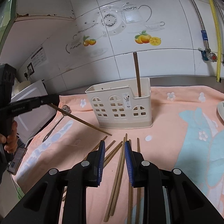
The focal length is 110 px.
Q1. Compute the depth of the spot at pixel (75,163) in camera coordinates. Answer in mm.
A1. 269

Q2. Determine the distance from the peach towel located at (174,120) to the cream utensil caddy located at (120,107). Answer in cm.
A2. 18.7

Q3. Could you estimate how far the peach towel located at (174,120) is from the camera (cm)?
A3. 31.0

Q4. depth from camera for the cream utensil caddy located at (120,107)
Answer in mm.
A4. 307

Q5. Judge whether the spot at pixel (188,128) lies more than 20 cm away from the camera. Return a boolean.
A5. True

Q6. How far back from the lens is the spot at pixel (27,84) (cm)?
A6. 56.9

